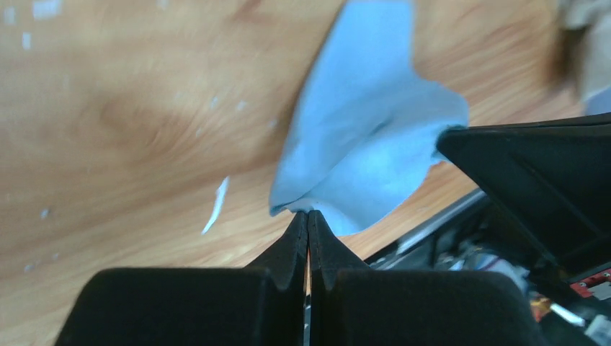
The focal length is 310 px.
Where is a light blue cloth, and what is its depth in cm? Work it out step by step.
Location: (374, 113)
Opposite edges: (302, 90), (440, 159)
Apparent size = sqrt((440 - 302)**2 + (159 - 90)**2) = 154 px
Real size ~ 8.8 cm
Depth = focal length * real size / apparent size = 310 * 8.8 / 154 = 17.7 cm
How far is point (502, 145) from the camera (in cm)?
15.2
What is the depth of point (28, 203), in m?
0.12
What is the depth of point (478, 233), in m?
0.37
